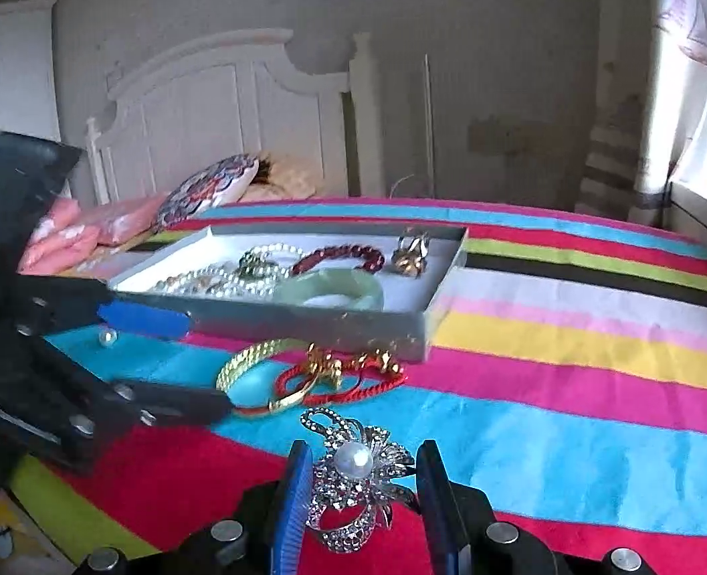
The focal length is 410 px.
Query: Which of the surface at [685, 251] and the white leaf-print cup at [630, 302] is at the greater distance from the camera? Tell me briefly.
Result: There isn't a white leaf-print cup in this view.
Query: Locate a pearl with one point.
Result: [353, 458]
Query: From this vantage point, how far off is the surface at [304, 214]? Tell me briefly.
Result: It's 59.8 cm away.
